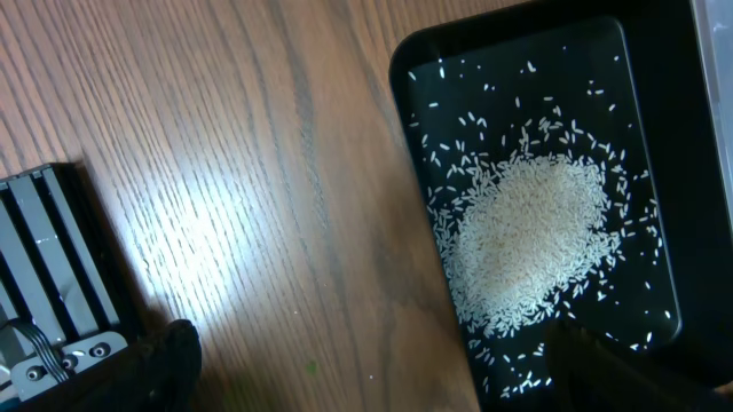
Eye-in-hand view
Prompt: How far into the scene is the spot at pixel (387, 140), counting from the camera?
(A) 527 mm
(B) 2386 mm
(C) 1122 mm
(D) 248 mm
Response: D

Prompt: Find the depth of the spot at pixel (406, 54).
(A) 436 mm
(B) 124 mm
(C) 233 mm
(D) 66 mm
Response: C

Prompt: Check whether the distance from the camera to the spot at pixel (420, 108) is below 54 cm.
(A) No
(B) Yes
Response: B

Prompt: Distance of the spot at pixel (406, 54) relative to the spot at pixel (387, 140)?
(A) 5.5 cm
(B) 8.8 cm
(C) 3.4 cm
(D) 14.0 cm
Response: A

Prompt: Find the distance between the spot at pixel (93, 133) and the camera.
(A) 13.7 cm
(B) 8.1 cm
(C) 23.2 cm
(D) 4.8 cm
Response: C

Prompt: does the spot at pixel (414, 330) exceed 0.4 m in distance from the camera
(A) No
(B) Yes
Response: A

